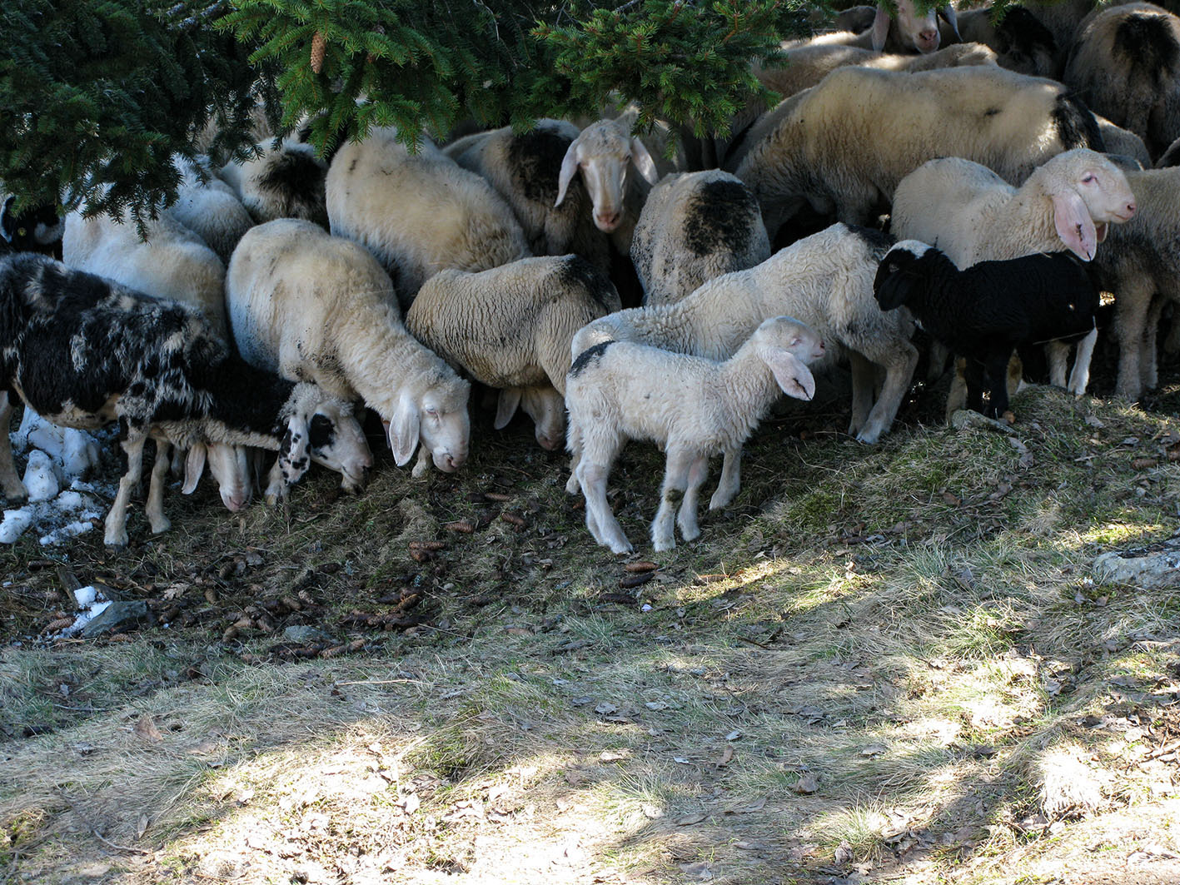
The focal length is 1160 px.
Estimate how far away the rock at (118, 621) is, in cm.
615.6
